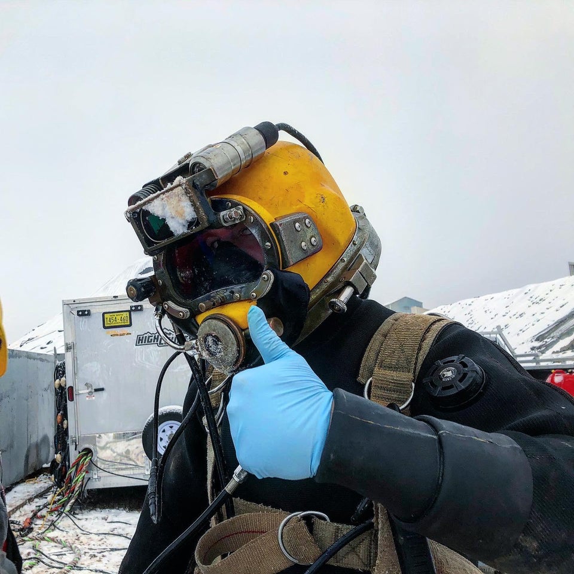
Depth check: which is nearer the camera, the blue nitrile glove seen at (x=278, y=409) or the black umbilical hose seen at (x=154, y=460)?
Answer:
blue nitrile glove
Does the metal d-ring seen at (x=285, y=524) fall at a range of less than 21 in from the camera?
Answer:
no
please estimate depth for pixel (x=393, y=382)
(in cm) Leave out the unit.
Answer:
82.6
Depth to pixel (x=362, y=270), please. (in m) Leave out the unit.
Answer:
0.938
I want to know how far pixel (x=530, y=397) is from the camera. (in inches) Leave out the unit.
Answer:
29.7
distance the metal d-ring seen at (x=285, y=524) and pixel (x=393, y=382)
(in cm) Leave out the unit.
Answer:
20.3
